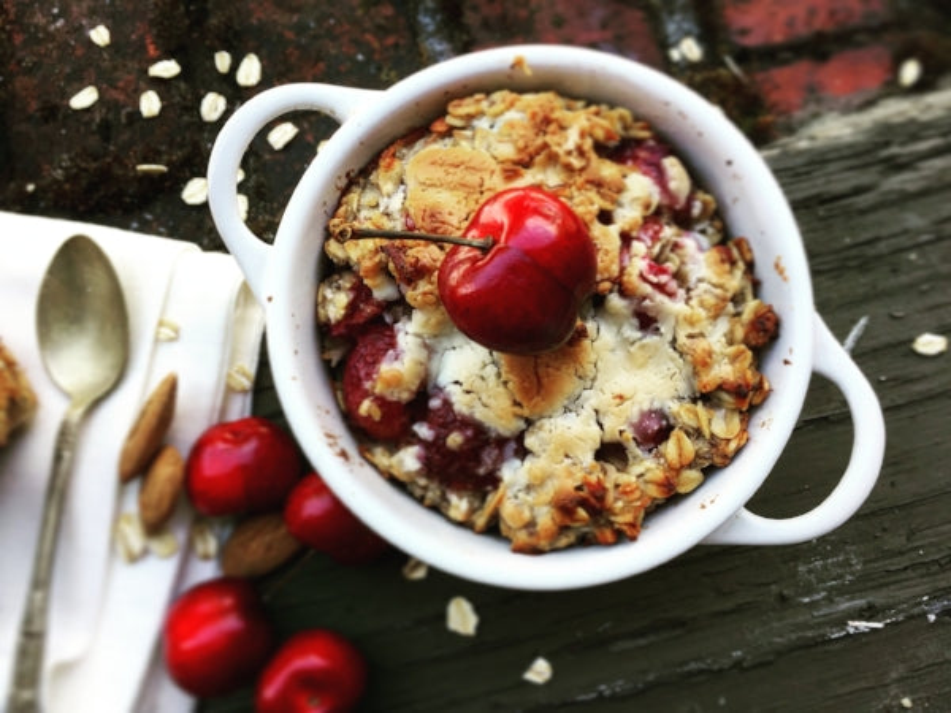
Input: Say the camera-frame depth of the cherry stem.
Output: 0.229 m
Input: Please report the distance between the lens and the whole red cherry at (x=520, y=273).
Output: 0.225 m
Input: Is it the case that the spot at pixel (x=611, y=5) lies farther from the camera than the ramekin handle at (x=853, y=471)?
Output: yes
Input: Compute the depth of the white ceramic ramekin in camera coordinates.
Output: 0.255 m
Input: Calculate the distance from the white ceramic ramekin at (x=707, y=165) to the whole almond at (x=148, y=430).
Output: 0.119 m
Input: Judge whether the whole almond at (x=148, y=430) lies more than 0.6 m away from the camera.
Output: no
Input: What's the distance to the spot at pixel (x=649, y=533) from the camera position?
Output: 0.245 m
